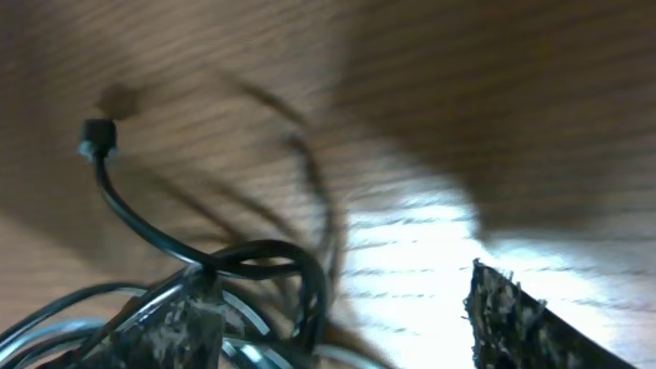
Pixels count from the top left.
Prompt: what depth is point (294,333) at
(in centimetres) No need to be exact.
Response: 13 centimetres

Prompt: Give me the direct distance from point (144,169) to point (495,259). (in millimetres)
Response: 121 millimetres

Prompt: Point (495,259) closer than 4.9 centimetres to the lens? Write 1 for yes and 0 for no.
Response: 0

